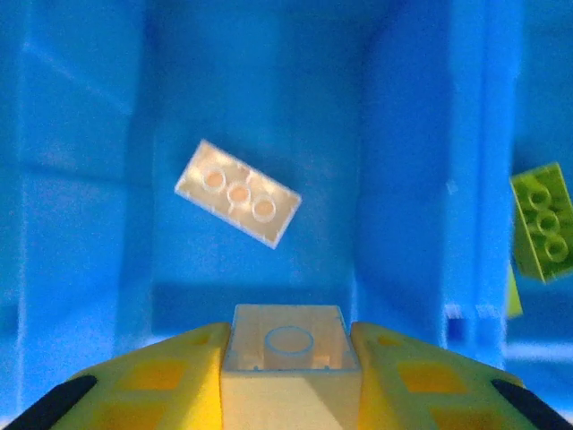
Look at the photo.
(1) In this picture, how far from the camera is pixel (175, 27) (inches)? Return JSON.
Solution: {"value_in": 8.3}
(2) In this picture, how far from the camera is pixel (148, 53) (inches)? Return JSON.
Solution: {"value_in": 7.8}
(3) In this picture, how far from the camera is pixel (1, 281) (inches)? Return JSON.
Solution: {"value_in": 4.2}
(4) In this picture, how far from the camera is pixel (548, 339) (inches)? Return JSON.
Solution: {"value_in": 8.9}
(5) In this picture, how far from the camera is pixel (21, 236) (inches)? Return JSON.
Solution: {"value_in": 4.2}
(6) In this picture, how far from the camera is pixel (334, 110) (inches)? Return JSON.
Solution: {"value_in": 8.6}
